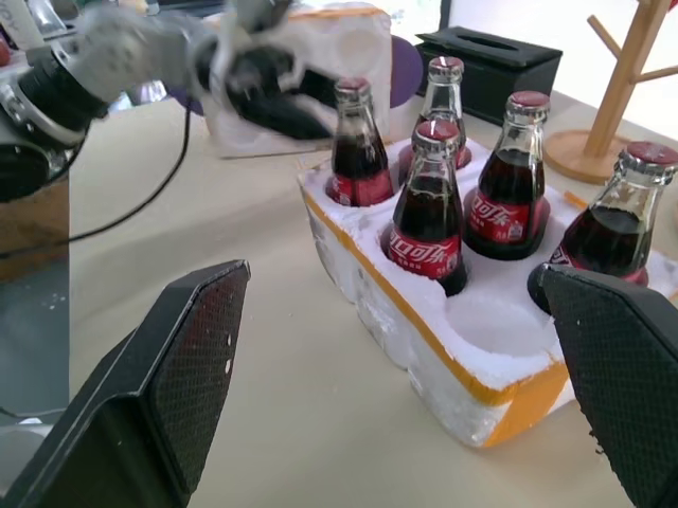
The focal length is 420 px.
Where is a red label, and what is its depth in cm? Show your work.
Location: (434, 261)
Edges: (389, 250), (458, 259)
Span in pixels = √((458 − 389)² + (259 − 250)²) = 70 px
Physical span ≈ 4.7 cm
Depth = focal length × physical span ÷ span in pixels = 420 × 4.7 ÷ 70 = 28.2 cm
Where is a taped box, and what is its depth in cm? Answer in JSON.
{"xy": [479, 351], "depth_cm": 22.4}
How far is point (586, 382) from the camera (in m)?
0.083
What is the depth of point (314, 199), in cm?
34.1
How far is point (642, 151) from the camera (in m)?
0.219
